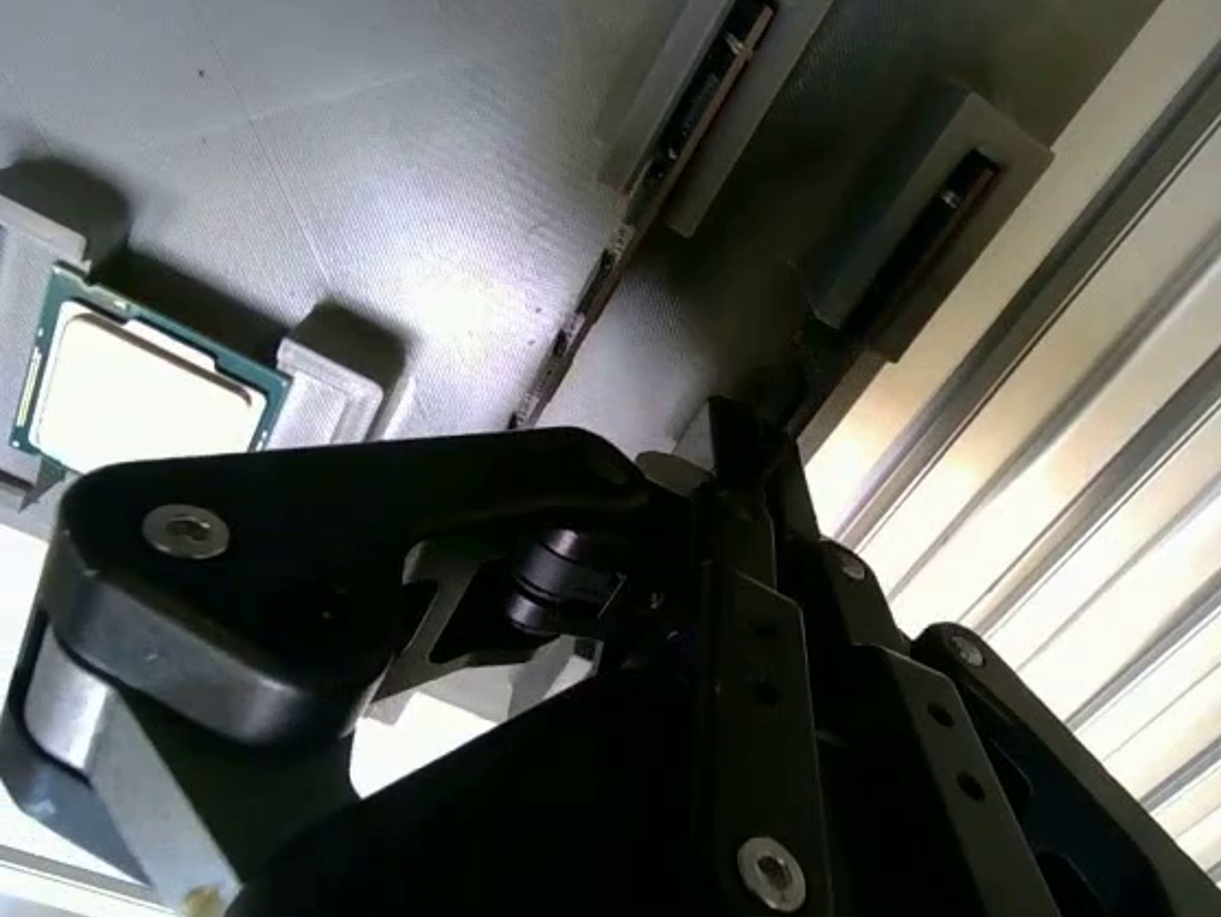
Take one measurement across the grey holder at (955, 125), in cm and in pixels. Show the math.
Actual size ≈ 3.5 cm
Edges: (835, 325), (998, 112)
Size in pixels = √((998 - 835)² + (325 - 112)²) = 268 px
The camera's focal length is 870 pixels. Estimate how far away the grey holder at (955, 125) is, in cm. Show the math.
Depth = focal length · actual size / size in pixels = 870 · 3.5 / 268 = 11.4 cm
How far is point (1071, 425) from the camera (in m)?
0.166
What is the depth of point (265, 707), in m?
0.068
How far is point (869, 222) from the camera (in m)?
0.124
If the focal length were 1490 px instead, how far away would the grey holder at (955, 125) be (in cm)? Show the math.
Depth = focal length · actual size / size in pixels = 1490 · 3.5 / 268 = 19.5 cm
